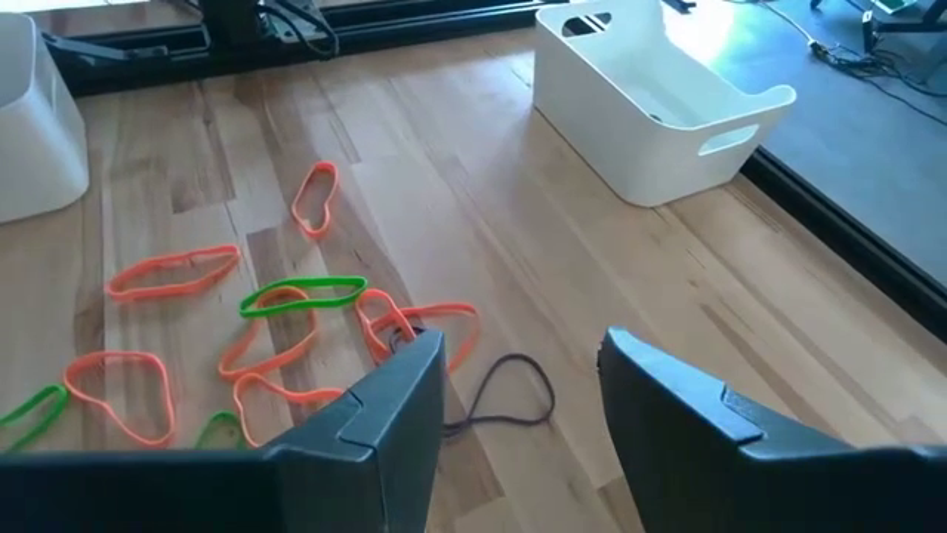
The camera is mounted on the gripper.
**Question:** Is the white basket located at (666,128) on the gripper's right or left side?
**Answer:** Right

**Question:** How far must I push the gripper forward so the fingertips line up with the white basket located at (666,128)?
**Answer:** ~23.7 cm

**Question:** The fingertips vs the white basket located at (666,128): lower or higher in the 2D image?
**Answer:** Lower

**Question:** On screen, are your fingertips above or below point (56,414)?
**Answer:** Above

